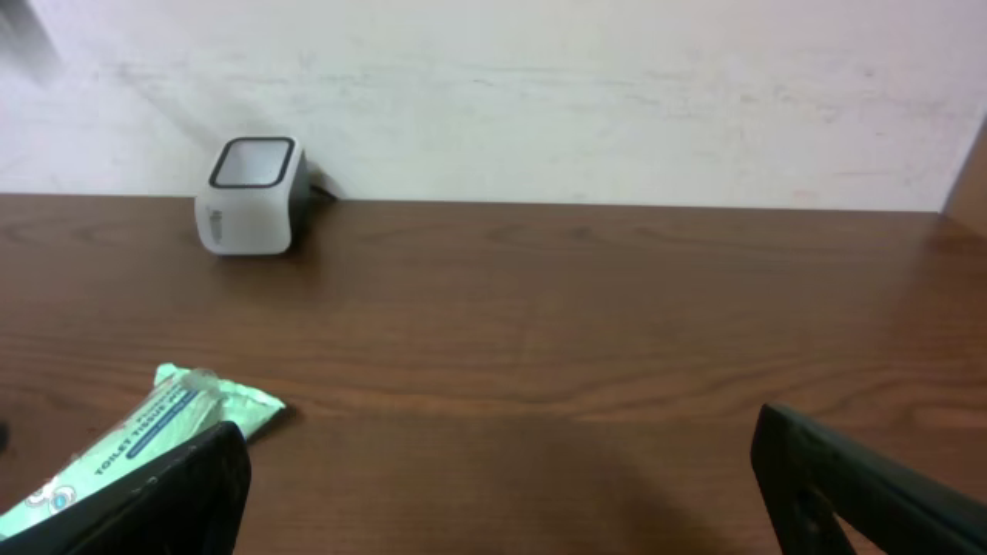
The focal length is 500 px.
the scanner near (252, 195) distance (gripper tips): 44.1cm
